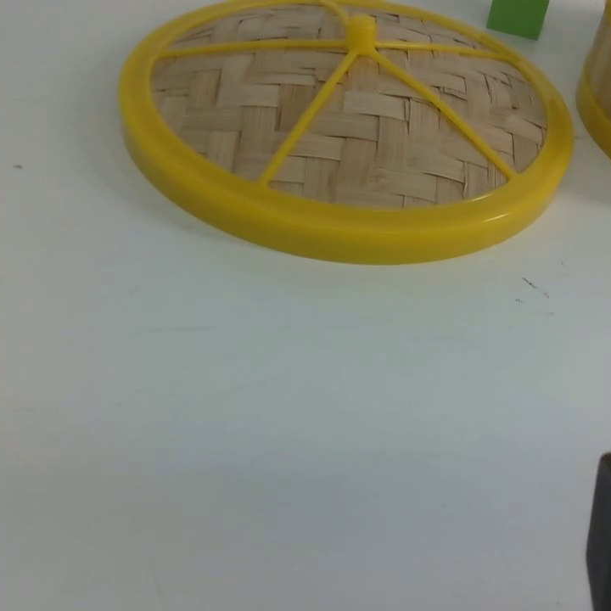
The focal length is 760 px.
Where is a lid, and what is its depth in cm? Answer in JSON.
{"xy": [355, 107], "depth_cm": 34.1}
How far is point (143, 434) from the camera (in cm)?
24.3
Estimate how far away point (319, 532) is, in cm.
22.7
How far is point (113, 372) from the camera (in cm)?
25.9
